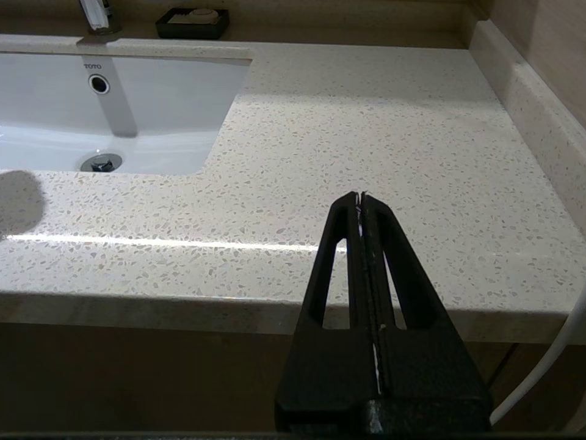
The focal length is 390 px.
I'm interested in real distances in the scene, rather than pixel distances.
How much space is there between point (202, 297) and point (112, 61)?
0.482 metres

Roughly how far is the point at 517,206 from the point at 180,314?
0.258 m

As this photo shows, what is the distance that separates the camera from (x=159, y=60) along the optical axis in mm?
575

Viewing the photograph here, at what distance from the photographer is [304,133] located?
383 millimetres

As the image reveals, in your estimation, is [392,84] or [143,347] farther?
[392,84]

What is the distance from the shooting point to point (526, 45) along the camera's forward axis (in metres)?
0.391

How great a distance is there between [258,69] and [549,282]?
409 mm

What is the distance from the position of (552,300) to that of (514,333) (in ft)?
0.102

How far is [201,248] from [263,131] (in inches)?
6.27

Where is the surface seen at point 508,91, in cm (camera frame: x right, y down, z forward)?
(22.7, -13.5, 39.2)

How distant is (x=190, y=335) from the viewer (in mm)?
290

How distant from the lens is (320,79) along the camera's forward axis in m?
0.475

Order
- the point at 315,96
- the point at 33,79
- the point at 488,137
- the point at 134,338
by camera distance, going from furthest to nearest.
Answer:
the point at 33,79 > the point at 315,96 > the point at 488,137 > the point at 134,338

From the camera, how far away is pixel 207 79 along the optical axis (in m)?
0.577

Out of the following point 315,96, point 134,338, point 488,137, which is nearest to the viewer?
point 134,338

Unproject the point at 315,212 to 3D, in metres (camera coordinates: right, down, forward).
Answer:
(0.017, -0.005, 0.297)

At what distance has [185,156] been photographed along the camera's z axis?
566 millimetres

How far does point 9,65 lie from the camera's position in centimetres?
61.3

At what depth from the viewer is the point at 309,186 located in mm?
322

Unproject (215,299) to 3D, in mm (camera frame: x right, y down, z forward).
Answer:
(-47, 49, 246)

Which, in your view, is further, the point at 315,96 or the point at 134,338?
the point at 315,96

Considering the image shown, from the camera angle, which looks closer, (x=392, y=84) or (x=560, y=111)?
(x=560, y=111)

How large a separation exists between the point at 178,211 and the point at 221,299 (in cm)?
9.5
